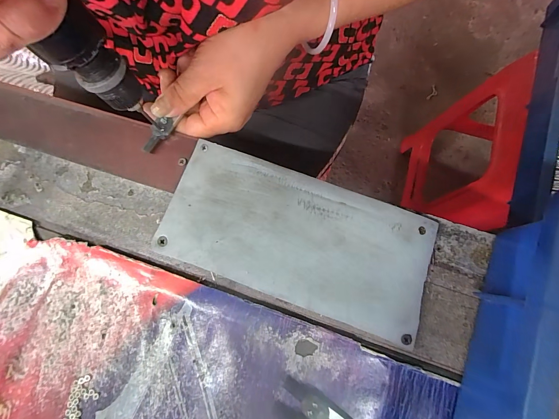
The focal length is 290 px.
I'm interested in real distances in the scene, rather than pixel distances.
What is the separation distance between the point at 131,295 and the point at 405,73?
104.3 cm

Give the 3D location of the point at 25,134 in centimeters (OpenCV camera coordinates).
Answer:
(-21.7, -6.5, 24.9)

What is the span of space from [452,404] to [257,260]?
0.542 ft

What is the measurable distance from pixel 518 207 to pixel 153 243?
0.418 m

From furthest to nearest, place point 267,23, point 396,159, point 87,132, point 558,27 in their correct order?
point 396,159 > point 558,27 > point 87,132 > point 267,23

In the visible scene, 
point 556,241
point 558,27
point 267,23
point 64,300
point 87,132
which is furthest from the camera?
point 558,27

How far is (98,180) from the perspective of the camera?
24.1 cm

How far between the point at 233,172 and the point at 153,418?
18.3 cm

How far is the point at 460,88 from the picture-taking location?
89.6 centimetres

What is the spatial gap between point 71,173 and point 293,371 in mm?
237

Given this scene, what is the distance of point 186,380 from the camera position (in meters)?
0.210

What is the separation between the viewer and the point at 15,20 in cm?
11.2

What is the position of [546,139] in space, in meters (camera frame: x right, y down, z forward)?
(0.318, -0.083, 0.332)

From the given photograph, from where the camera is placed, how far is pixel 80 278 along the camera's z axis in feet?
0.735

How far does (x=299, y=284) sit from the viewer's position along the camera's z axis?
210mm

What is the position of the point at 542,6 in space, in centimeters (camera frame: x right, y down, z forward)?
(89.6, -69.2, 93.8)

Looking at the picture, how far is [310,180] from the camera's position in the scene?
222 mm

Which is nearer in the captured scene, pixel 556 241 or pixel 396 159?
pixel 556 241

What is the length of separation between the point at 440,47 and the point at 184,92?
1.066m

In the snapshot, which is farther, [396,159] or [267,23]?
[396,159]

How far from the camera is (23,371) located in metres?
0.215

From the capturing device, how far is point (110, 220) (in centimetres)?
23.6

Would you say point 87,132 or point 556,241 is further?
point 87,132
